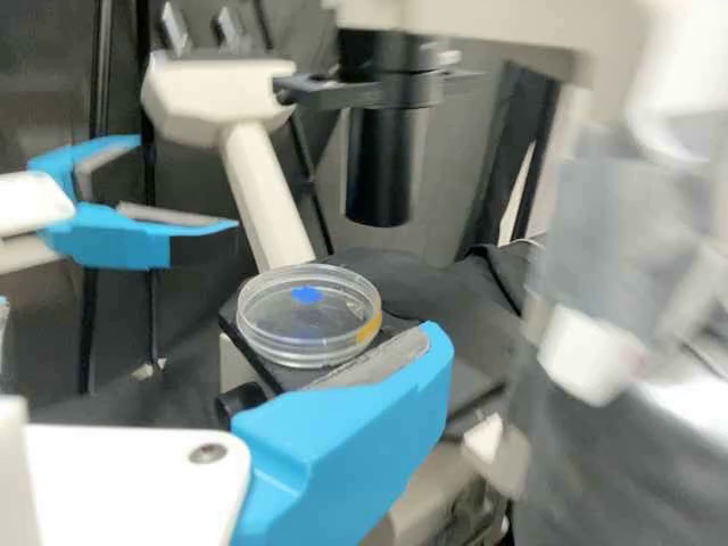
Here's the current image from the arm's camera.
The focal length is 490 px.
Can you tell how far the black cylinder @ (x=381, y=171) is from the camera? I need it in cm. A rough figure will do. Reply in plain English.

Around 27 centimetres.

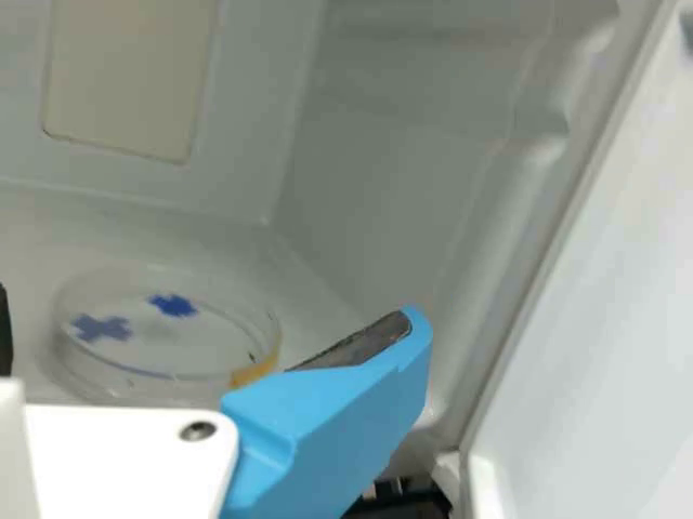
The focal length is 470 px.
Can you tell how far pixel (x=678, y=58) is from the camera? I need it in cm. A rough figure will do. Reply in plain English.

Around 15 centimetres.

